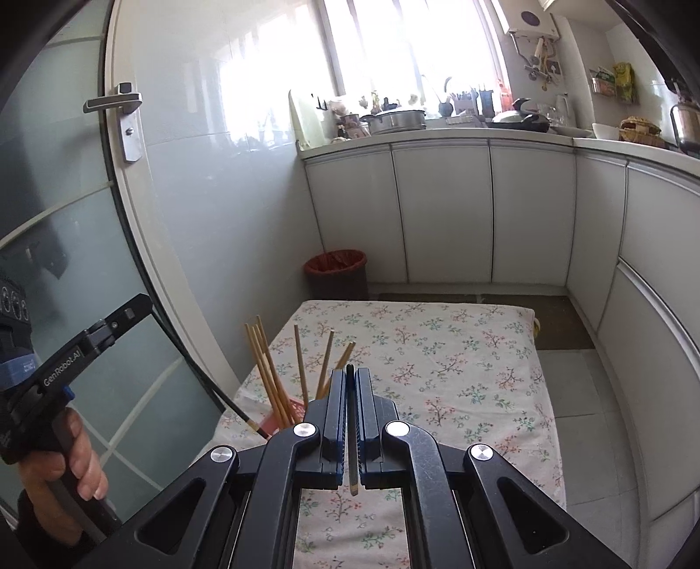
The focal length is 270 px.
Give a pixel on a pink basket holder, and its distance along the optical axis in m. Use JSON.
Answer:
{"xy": [292, 409], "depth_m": 0.370}

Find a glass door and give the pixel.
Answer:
(65,245)

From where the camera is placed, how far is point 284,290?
39.67 inches

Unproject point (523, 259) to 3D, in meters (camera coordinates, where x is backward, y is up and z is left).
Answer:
(-1.012, 0.216, -0.766)

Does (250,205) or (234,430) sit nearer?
(234,430)

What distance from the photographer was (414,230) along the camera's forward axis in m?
1.113

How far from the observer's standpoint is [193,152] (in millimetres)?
543

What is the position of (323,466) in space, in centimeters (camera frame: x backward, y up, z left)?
(-6.9, -4.6, 0.8)

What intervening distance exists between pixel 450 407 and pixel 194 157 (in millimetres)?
834

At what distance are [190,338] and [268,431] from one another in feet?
0.888

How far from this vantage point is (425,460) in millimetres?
63

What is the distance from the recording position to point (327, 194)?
1.136m

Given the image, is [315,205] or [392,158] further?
[315,205]

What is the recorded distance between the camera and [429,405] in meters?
0.431

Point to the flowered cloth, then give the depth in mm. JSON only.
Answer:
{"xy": [460, 363], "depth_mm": 493}

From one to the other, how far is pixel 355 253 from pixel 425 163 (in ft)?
1.631

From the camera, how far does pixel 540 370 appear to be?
44.7 centimetres

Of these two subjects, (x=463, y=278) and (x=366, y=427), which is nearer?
(x=366, y=427)

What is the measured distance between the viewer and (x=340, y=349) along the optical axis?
1.955 feet

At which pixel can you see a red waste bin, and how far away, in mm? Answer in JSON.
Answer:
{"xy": [336, 271], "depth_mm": 995}

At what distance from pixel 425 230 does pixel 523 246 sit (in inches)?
17.78
